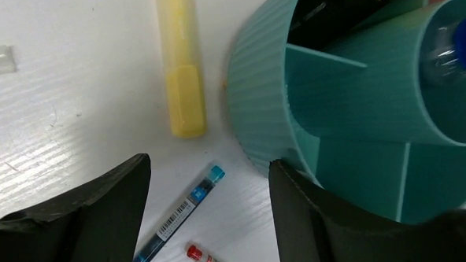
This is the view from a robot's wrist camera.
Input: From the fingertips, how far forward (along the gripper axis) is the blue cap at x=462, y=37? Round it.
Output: 2 cm
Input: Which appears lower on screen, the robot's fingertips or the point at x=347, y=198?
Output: the point at x=347, y=198
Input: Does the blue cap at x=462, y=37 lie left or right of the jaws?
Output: right
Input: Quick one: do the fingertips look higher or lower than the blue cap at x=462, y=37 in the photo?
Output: lower
